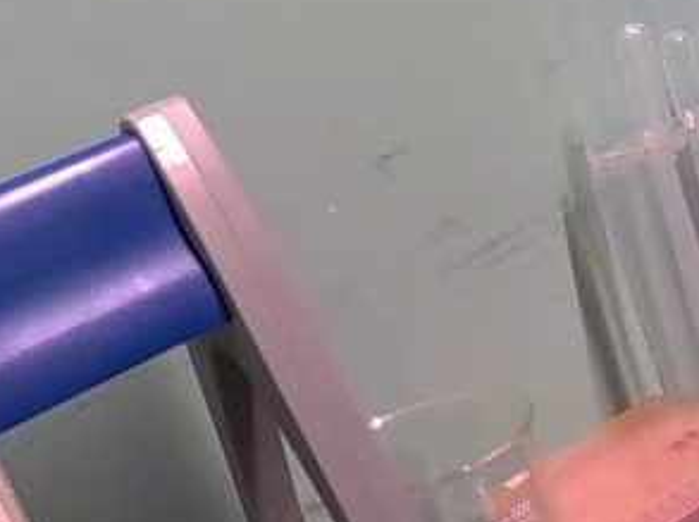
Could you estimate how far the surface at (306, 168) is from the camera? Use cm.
It's 52.5 centimeters away.
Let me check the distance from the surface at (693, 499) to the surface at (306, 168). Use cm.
Best guess: 26.9 centimeters.
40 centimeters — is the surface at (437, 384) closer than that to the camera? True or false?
False
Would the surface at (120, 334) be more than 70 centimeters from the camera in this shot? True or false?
False
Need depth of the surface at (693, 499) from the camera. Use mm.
That's 497 millimeters.
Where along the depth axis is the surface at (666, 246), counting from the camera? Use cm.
62.5 centimeters, roughly.
